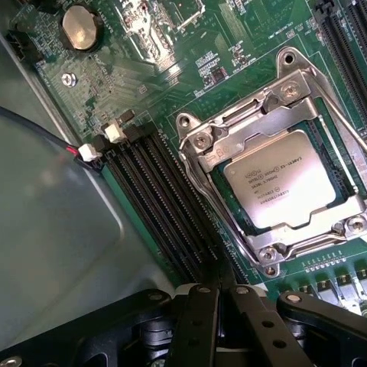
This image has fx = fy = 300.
Question: So how far is the cpu at pixel (285, 187) from the surface at (362, 346)? Use centimeters. Say it as you would aloud.
Answer: Eight centimetres

Question: Please determine how far apart the surface at (229, 94) and the surface at (302, 66) are. Use centimeters. Say it as you would aloud.
Answer: Three centimetres

Question: How far is the cpu at pixel (285, 187) from where the picture was taken? Use centimeters. Say it as you would aloud.
Answer: Fourteen centimetres

